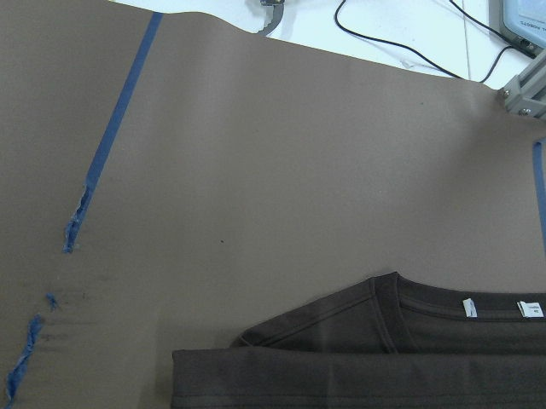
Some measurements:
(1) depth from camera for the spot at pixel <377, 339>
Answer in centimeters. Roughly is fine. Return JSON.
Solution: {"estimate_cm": 30}
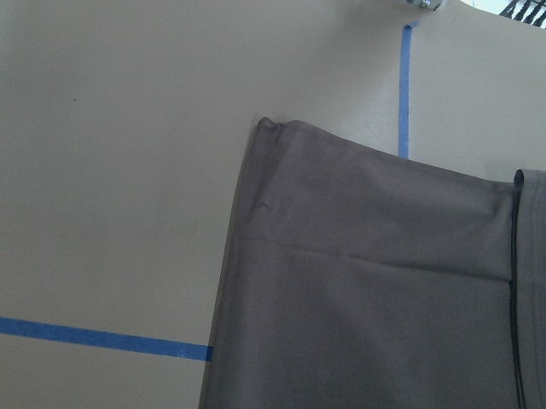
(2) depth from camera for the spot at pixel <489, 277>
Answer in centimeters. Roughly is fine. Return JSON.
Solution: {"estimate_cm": 34}
